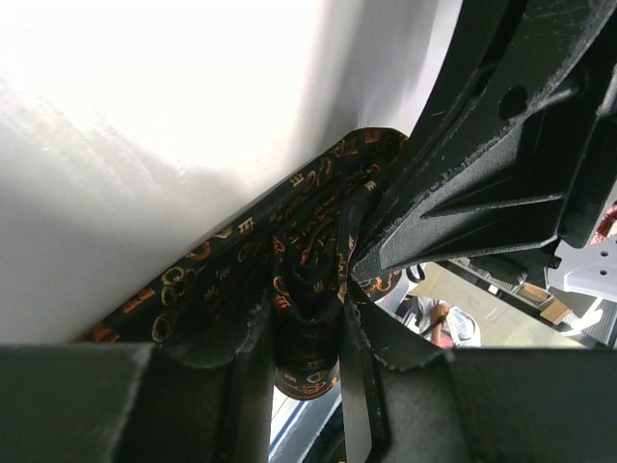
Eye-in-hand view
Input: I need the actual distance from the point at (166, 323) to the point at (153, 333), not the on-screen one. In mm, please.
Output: 4 millimeters
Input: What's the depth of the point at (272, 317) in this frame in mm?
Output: 110 millimeters
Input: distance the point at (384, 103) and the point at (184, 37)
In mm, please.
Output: 119 millimeters
